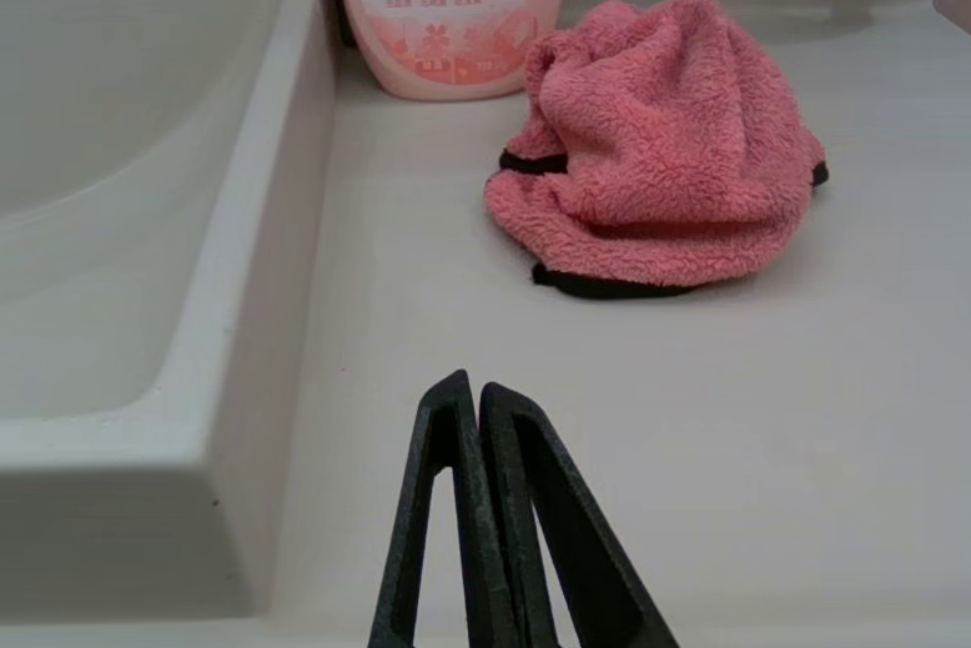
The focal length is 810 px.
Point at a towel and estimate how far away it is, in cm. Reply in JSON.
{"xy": [659, 145], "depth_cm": 28.1}
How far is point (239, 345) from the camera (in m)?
0.214
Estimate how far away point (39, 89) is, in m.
0.389
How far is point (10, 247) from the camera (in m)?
0.417
